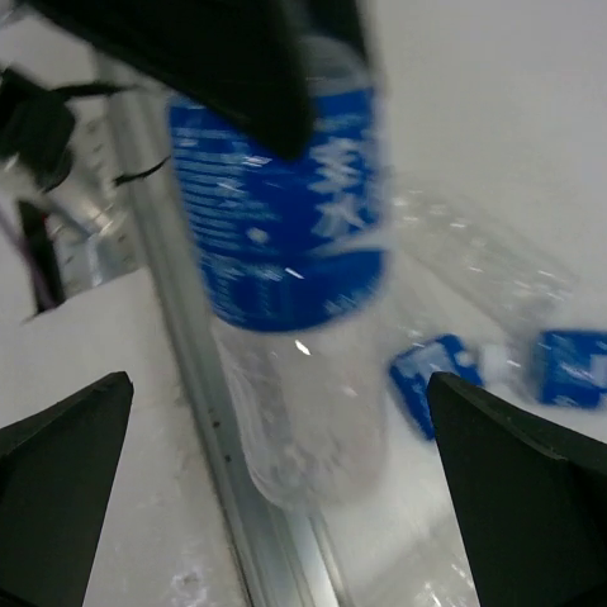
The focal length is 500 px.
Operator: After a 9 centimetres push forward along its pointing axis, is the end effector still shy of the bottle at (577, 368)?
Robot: Yep
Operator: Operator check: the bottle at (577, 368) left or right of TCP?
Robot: Right
